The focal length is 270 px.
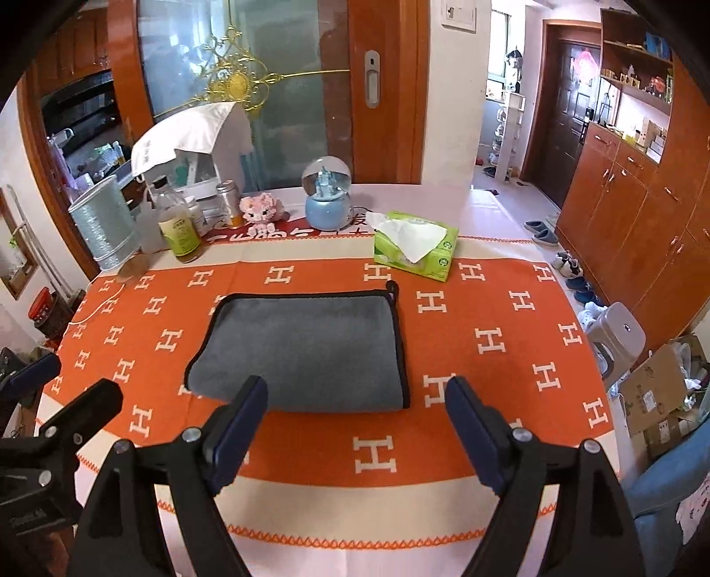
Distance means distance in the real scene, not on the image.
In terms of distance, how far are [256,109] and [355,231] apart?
0.46 meters

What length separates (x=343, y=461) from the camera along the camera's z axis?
10.79 inches

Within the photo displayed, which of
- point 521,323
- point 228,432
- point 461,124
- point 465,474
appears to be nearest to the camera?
point 228,432

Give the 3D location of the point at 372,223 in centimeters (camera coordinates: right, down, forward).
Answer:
(2.7, -13.4, 43.2)

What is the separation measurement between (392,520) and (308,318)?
29.6cm

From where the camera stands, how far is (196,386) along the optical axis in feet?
1.00

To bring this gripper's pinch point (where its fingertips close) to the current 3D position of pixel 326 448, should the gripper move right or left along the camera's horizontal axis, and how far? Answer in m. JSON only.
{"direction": "left", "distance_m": 0.035}

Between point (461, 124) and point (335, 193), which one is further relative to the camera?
point (461, 124)

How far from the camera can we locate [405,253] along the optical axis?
1.318 ft

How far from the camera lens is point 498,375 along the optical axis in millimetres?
333

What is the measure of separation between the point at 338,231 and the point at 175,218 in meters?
0.34

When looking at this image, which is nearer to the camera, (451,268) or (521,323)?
(521,323)

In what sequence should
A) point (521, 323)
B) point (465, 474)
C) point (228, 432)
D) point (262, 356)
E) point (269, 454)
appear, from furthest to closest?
point (521, 323), point (262, 356), point (269, 454), point (465, 474), point (228, 432)

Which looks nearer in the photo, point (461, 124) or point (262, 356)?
point (262, 356)

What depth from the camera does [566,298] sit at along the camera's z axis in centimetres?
41.6

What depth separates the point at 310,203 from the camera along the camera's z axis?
0.52m

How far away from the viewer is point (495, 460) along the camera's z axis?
0.226 ft

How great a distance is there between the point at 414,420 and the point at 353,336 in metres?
0.14

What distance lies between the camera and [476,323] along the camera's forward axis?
392mm

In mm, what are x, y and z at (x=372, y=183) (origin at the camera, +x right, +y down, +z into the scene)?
(49, -354, 733)

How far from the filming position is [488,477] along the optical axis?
0.229 feet

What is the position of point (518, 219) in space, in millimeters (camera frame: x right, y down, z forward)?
(1376, -726, 1930)

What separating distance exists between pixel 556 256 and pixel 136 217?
2.26 meters

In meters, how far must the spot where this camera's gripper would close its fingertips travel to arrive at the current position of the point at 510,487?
0.09

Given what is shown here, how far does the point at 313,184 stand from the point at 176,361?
41.6cm

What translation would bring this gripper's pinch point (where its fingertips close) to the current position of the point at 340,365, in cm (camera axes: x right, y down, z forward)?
(-2.2, 4.1, 21.4)

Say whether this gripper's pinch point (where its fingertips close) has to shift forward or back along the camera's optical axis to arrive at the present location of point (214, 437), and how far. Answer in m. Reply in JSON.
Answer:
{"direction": "back", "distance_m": 0.055}
